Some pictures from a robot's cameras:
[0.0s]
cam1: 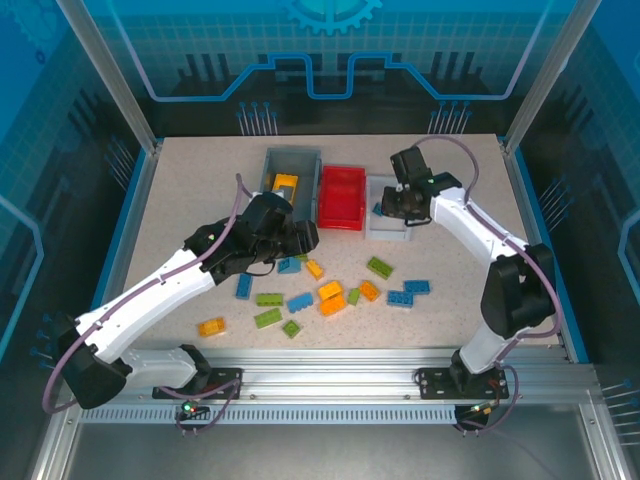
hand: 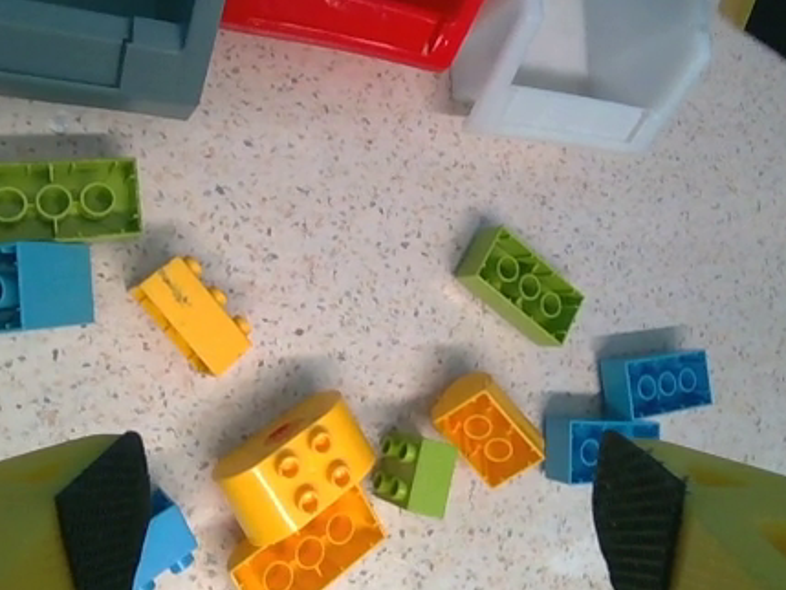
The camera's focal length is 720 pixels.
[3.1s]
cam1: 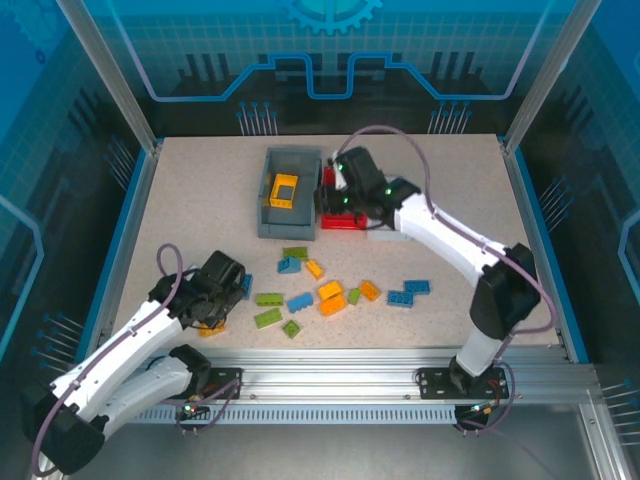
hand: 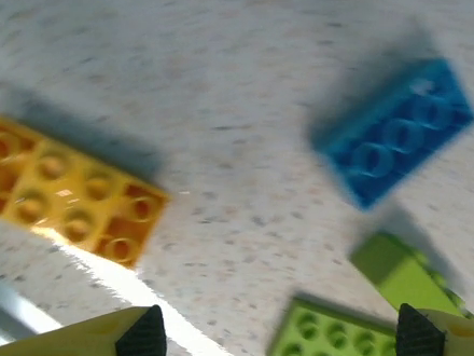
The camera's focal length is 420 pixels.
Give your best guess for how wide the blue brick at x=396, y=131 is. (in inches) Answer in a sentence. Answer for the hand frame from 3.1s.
It measures about 1.4 inches.
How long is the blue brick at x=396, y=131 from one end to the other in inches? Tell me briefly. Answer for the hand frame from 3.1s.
About 2.4 inches, I think.
